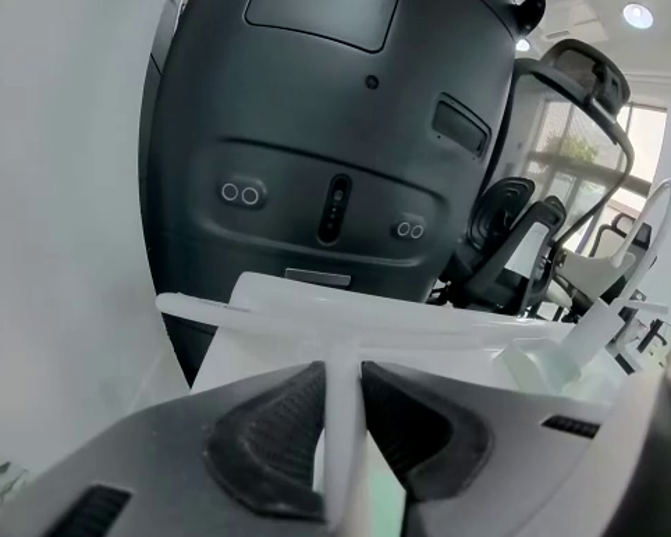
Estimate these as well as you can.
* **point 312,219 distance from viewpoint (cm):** 25.4
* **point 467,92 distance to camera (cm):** 19.6
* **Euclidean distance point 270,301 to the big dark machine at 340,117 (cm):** 20.1
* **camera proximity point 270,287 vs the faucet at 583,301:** Not visible.
